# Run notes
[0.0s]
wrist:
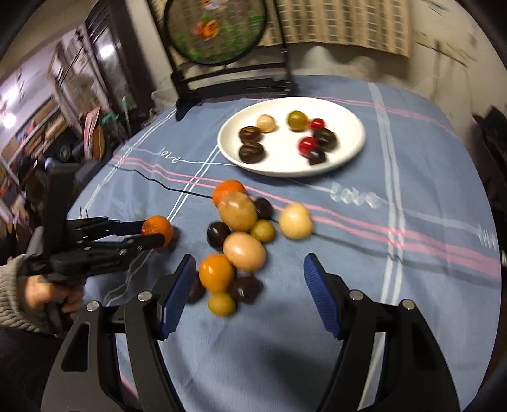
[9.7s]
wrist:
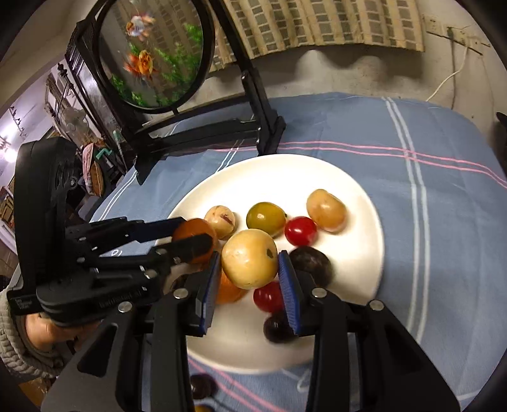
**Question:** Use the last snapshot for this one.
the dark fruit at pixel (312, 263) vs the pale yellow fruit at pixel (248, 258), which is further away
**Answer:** The dark fruit

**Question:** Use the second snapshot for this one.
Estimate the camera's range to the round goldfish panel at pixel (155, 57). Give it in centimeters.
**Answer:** Approximately 23.3 cm

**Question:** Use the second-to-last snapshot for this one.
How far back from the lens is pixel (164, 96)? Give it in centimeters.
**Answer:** Approximately 101.2 cm

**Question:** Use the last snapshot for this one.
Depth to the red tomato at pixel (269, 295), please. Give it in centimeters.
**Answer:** Approximately 14.8 cm

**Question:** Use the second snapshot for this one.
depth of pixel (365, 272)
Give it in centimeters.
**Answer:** Approximately 13.5 cm

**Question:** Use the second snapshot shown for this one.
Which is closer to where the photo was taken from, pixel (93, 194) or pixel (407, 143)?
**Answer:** Pixel (407, 143)

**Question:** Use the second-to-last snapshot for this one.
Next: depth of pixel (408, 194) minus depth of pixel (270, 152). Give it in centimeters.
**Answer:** Approximately -11.5 cm

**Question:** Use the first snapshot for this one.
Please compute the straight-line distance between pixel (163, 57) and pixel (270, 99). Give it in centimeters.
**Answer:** Approximately 130.2 cm

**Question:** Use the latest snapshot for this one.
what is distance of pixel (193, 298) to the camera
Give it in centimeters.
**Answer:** Approximately 7.3 cm

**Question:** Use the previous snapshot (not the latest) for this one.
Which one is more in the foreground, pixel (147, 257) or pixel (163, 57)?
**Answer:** Pixel (147, 257)

